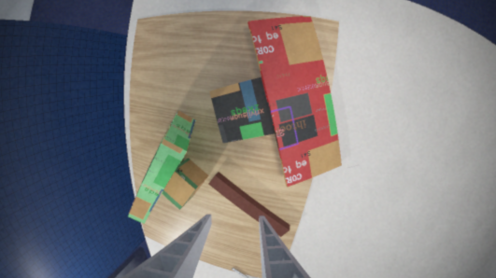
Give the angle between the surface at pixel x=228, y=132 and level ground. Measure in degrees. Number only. 0
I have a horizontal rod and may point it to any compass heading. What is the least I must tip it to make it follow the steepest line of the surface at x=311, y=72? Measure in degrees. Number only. 25
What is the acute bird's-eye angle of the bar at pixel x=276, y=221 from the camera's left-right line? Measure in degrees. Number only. 36
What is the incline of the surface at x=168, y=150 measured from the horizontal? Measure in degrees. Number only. 25
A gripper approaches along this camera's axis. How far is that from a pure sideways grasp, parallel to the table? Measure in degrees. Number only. 69
